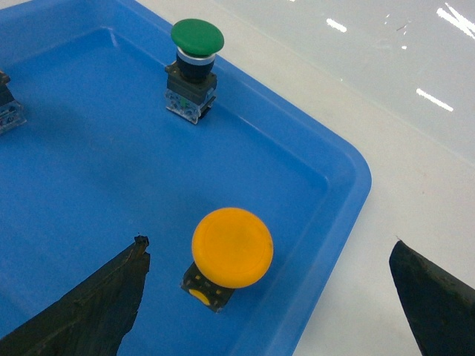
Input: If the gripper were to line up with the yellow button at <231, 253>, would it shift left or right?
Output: Left
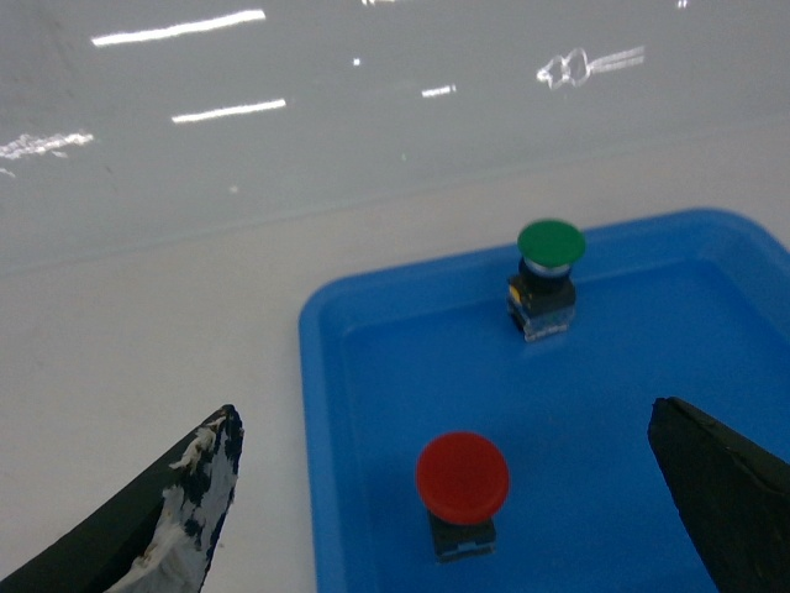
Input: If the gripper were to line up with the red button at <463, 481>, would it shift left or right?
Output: Right
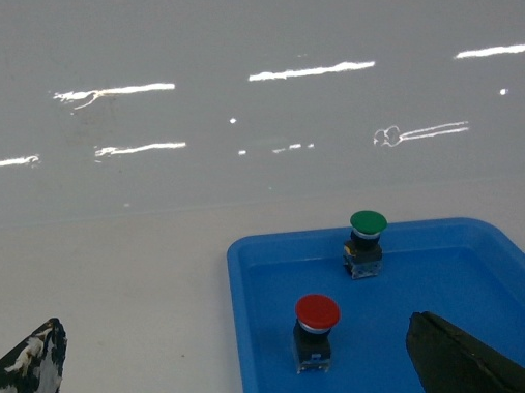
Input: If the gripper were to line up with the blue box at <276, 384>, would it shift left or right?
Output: Right
